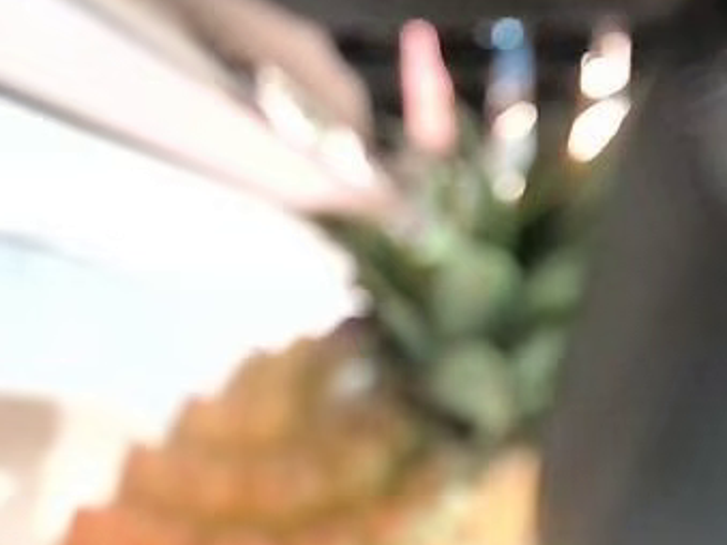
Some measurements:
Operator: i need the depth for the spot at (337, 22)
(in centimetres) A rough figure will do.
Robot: Roughly 7 cm
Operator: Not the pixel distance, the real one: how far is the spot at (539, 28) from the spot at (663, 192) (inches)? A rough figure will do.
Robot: Roughly 1 in
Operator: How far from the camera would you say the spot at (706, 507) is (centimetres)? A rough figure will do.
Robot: Roughly 8 cm
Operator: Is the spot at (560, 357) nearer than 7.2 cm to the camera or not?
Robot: No
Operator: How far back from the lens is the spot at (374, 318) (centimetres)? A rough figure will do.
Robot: Roughly 15 cm
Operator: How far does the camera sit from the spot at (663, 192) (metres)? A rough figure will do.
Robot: Roughly 0.06 m
